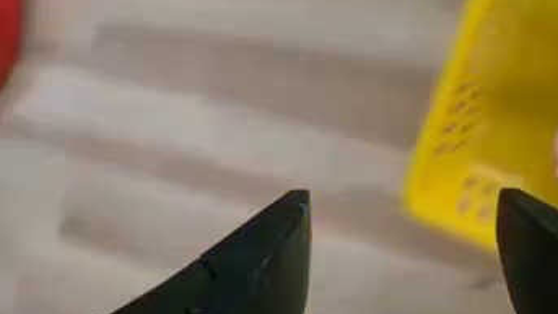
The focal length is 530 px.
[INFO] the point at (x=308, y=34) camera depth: 0.229 m
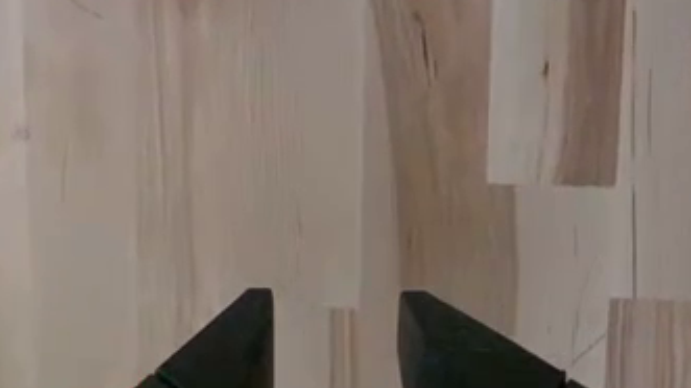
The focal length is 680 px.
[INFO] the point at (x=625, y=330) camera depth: 0.252 m
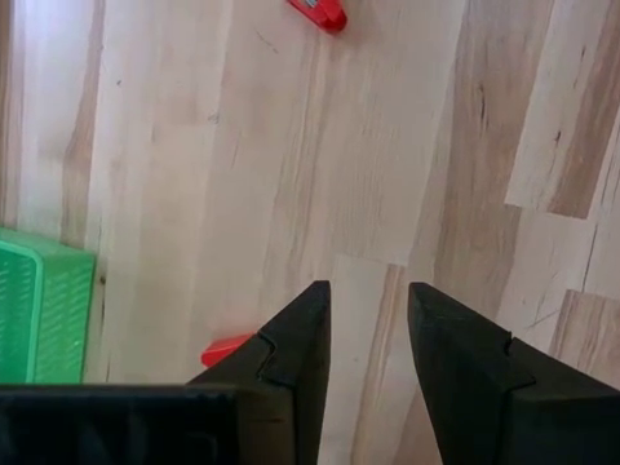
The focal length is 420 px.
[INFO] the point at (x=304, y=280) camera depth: 0.267 m
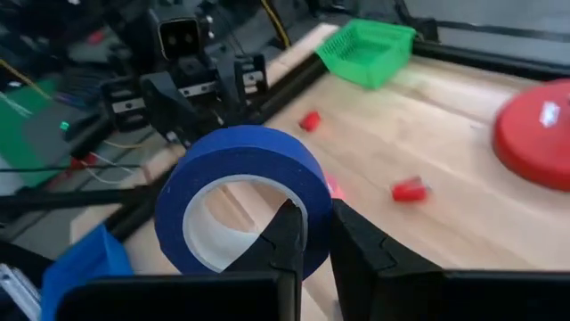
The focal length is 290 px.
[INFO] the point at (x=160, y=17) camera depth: 0.294 m
